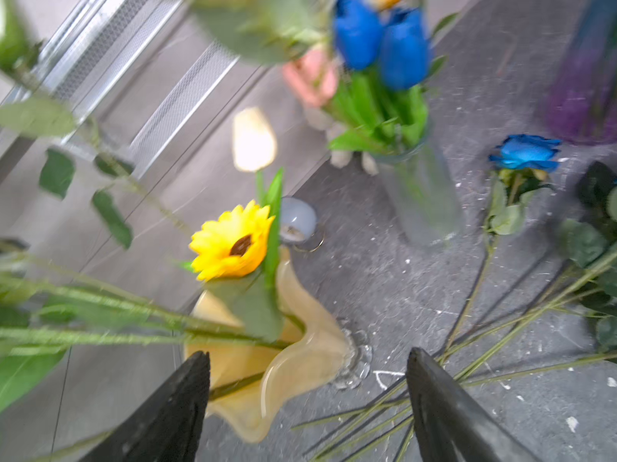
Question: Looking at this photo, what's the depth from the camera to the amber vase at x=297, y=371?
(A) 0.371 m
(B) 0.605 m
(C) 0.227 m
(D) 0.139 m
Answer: C

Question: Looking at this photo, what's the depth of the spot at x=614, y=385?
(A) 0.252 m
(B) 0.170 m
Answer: A

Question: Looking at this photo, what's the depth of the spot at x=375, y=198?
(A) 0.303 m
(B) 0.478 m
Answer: B

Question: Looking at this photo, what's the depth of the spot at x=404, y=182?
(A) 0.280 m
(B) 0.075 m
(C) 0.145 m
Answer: A

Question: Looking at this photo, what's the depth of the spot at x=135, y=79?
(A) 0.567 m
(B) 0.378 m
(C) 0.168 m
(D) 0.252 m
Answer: B

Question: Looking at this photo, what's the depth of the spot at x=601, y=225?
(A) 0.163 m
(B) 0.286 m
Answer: B

